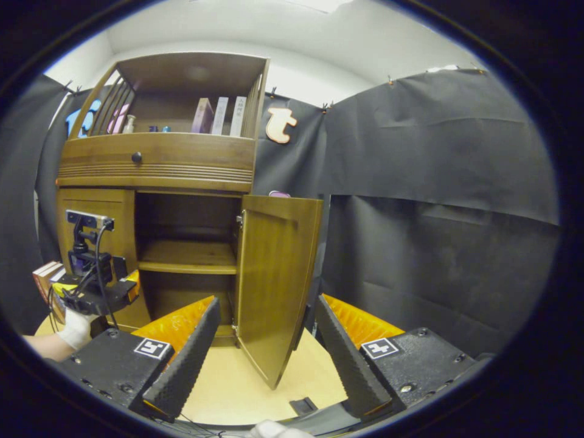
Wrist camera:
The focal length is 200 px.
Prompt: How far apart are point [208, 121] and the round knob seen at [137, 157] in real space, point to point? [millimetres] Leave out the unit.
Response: 408

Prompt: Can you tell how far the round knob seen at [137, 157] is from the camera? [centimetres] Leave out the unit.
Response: 31.0

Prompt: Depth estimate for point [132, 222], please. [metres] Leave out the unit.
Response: 0.336

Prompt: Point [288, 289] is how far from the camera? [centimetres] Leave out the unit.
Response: 24.9

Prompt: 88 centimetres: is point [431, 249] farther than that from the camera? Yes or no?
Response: no

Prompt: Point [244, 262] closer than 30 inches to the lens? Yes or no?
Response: yes

